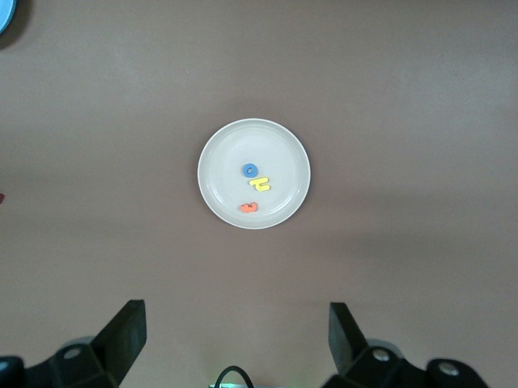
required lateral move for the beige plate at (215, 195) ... Left
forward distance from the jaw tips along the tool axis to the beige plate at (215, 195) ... 42.2 centimeters
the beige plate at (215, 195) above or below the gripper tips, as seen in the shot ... Above
